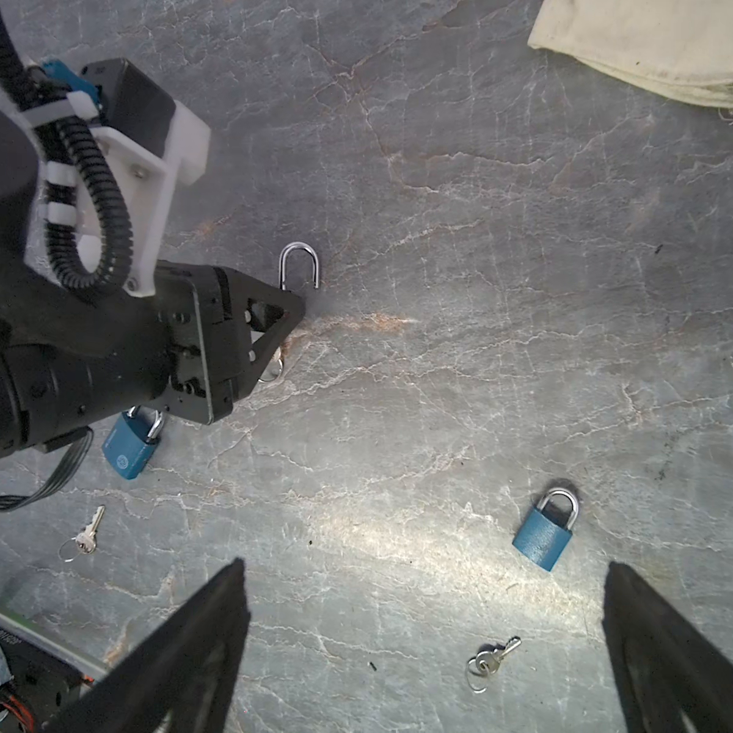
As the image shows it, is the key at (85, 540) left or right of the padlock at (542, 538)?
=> left
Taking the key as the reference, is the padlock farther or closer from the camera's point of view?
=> closer
